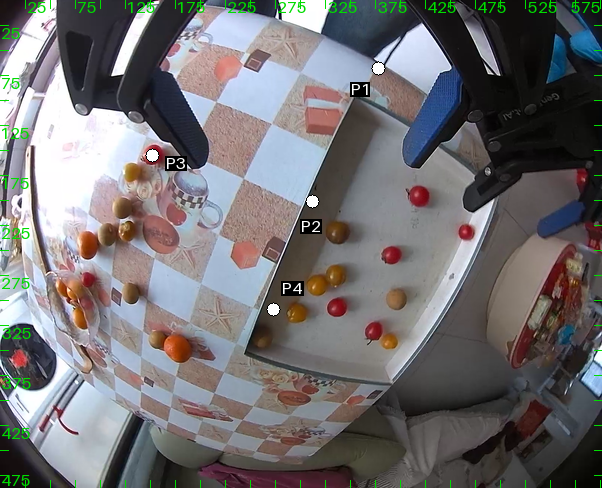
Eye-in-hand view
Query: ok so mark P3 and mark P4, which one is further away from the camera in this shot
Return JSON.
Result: {"answer": "mark P4"}
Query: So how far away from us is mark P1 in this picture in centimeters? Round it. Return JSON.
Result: {"answer_cm": 20}
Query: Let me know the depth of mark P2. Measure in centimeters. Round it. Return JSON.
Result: {"answer_cm": 23}
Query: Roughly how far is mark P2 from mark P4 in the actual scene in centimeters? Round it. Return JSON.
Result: {"answer_cm": 13}
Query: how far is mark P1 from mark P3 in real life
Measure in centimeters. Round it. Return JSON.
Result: {"answer_cm": 26}
